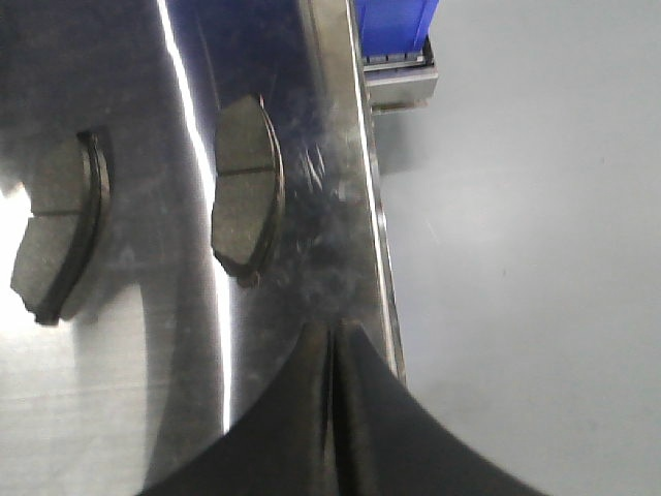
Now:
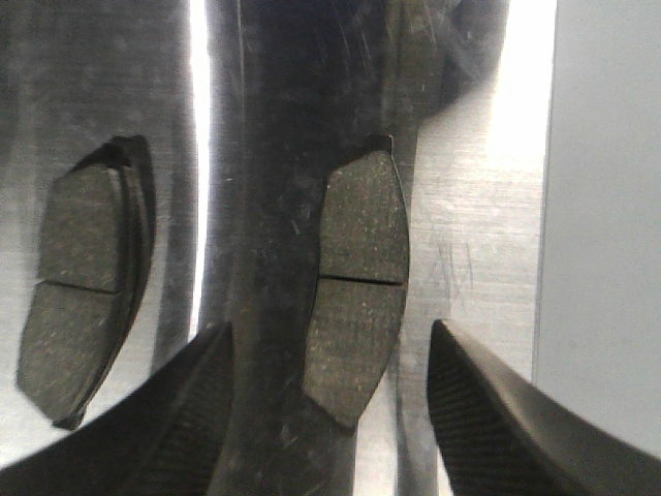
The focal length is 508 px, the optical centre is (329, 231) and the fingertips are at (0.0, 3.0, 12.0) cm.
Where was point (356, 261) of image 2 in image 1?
[239, 159]
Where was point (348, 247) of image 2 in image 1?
[233, 152]
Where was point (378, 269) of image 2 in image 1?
[254, 161]
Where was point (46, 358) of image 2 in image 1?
[33, 262]
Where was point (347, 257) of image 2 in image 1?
[233, 158]
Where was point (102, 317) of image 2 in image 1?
[72, 228]
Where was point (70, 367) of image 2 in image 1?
[48, 264]
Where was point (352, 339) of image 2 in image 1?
[241, 207]
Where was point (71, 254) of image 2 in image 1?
[53, 192]
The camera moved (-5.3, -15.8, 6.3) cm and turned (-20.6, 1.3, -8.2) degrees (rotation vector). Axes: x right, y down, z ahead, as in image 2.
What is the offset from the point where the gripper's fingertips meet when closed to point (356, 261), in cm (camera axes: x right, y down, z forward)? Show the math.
In image 1: (239, 159)
Lens distortion: small
With the camera's turn undone = (239, 159) rotated by (20.6, -1.3, 8.2) degrees = (241, -63)
Disparity in y = -63 - 261 = -324 px
Pixels from centre = -63 - 231 = -294 px
Depth = (focal length * move down - pixels from centre * move ahead) / disparity = (508 * (-15.8) - (-294) * 6.3) / (-324) = (-8026.4 - (-1852.2)) / (-324) = -6174.2 / (-324) = 19.1 cm
Right of the camera = (x - centre x) * depth / focal length = (356 - 329) * 19.1 / 508 = 1.0 cm
Down from the camera = (y - centre y) * depth / focal length = (261 - 231) * 19.1 / 508 = 1.1 cm
From the fingertips = (right, down, depth) - fingertips = (1.0, 1.1, 19.1) - (0.0, 3.0, 12.0) = (1.0, -1.9, 7.1) cm
Would closing now pinch that exact spot? no
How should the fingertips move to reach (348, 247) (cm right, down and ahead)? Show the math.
In image 1: (233, 152)
Lens distortion: small
With the camera's turn undone = (233, 152) rotated by (20.6, -1.3, 8.2) degrees = (235, -73)
Disparity in y = -73 - 247 = -320 px
Pixels from centre = -73 - 231 = -304 px
Depth = (focal length * move down - pixels from centre * move ahead) / disparity = (508 * (-15.8) - (-304) * 6.3) / (-320) = (-8026.4 - (-1915.2)) / (-320) = -6111.2 / (-320) = 19.1 cm
Right of the camera = (x - centre x) * depth / focal length = (348 - 329) * 19.1 / 508 = 0.7 cm
Down from the camera = (y - centre y) * depth / focal length = (247 - 231) * 19.1 / 508 = 0.6 cm
From the fingertips = (right, down, depth) - fingertips = (0.7, 0.6, 19.1) - (0.0, 3.0, 12.0) = (0.7, -2.4, 7.1) cm
Would closing now pinch that exact spot? no
